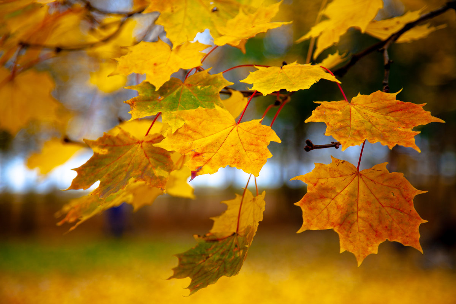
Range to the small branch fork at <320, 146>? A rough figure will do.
Roughly 331 mm

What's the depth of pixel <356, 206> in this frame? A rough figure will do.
Roughly 334 mm

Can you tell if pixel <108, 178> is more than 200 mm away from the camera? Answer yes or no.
Yes

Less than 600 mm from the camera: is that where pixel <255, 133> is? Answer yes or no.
Yes

